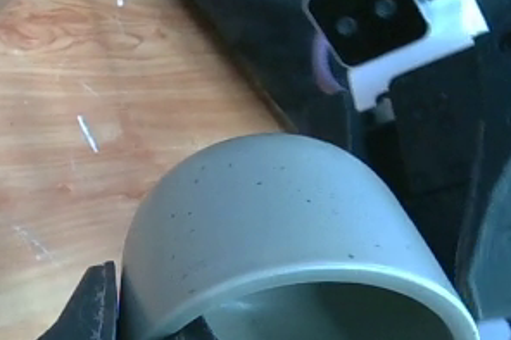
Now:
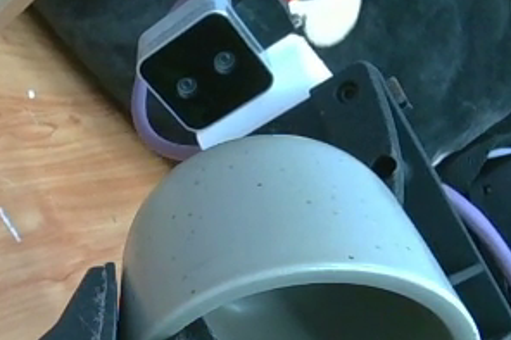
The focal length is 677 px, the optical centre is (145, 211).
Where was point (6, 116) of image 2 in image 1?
[92, 22]
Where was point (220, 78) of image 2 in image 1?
moved
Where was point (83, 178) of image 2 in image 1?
[165, 96]
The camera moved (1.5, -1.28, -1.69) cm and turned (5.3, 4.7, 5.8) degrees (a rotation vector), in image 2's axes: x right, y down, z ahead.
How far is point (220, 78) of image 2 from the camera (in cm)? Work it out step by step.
Match in image 1: it moved, so can't triangulate
Depth by eye ≈ 24.5 cm
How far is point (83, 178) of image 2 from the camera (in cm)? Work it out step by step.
Match in image 1: (165, 96)
Lens distortion: small
With the camera's turn undone = (165, 96) rotated by (-5.3, -4.7, -5.8) degrees = (101, 161)
Parallax in x = 101 − 83 = 18 px
Pixels from centre = 101 − 145 = -44 px
Depth = (focal length × move right − pixels from centre × move ahead) / parallax = (677 × 1.5 − (-44) × (-1.69)) / 18 = (1015.5 − 74.36) / 18 = 941.14 / 18 = 52.3 cm
